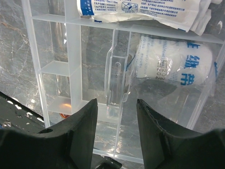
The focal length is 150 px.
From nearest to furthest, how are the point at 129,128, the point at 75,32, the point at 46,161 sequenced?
the point at 46,161 → the point at 75,32 → the point at 129,128

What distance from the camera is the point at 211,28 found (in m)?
0.121

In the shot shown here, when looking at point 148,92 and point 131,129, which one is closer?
point 148,92

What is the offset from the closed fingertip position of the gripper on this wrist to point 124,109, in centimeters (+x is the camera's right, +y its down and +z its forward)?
(1.0, 1.2, 2.8)

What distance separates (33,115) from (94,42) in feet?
0.461

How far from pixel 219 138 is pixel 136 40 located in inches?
4.58

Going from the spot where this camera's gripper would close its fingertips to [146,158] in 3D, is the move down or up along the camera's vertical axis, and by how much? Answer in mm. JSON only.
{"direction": "down", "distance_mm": 33}

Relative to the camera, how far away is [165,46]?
108 millimetres

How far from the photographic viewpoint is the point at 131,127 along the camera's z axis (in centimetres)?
19.0

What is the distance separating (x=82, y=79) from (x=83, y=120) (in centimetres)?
8.3

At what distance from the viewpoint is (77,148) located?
78mm

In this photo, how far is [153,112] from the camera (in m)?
0.103

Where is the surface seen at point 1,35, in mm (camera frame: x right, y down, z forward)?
(-115, -51, 162)

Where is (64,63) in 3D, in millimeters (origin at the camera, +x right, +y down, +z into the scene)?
(-51, -22, 163)

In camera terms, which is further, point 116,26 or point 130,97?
point 130,97

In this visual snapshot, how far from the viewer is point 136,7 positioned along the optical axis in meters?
0.101

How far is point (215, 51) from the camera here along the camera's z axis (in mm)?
126

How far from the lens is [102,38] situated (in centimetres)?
14.3

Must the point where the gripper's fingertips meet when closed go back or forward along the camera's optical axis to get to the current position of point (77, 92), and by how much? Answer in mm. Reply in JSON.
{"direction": "forward", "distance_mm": 22}

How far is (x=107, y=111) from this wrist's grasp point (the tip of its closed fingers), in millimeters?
35

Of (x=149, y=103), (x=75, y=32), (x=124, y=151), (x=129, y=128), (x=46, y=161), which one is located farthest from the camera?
(x=124, y=151)

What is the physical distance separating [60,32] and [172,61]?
107 mm

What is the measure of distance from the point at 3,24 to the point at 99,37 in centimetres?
9.9

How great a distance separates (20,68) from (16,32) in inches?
1.64

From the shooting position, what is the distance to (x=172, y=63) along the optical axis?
109mm

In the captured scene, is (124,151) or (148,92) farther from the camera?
(124,151)

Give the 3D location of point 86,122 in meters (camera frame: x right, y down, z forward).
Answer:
(-0.017, 0.024, 0.098)
